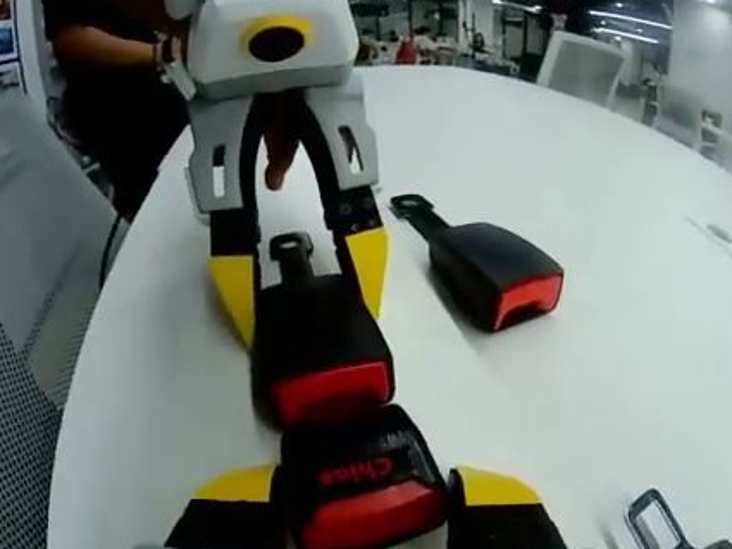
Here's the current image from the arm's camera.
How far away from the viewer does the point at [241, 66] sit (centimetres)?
13.3 centimetres
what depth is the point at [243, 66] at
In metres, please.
0.134 metres
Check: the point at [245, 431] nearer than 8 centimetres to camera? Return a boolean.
False
